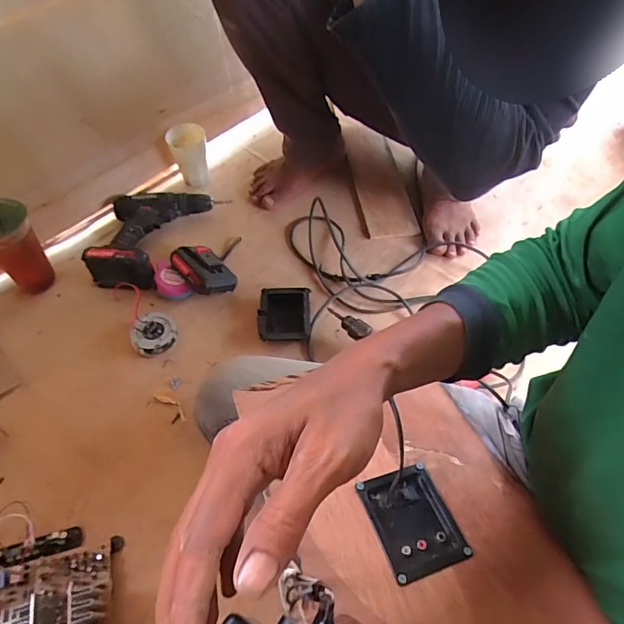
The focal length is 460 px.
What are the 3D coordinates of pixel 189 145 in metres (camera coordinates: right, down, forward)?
(-0.236, -0.322, 0.890)

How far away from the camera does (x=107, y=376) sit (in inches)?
27.85

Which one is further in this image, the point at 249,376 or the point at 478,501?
the point at 249,376

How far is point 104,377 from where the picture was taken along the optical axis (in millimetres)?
705

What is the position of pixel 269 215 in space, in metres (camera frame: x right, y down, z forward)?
(-0.084, -0.193, 0.917)

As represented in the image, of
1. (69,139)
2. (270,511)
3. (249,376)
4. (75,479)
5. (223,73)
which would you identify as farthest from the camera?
(223,73)

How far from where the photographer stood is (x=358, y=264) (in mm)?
852

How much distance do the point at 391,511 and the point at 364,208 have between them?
595 mm

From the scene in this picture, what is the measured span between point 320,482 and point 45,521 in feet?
1.78

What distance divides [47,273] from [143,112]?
334 mm

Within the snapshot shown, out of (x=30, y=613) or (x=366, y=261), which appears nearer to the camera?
(x=30, y=613)

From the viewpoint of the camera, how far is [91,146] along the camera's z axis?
0.81 meters

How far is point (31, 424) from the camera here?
659 mm

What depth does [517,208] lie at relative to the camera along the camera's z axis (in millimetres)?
902

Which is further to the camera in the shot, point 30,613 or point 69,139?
point 69,139

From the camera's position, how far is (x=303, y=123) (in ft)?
2.74

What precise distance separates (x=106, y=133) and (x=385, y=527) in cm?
77.2

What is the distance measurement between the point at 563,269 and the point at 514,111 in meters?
0.17

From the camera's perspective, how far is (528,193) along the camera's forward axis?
0.90 meters

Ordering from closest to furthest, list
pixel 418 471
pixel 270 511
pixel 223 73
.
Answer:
pixel 270 511
pixel 418 471
pixel 223 73

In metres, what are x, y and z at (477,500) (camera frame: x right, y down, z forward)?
(0.163, 0.186, 0.453)

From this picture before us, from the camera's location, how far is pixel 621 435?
30.9cm

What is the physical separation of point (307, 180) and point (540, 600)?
0.75 metres
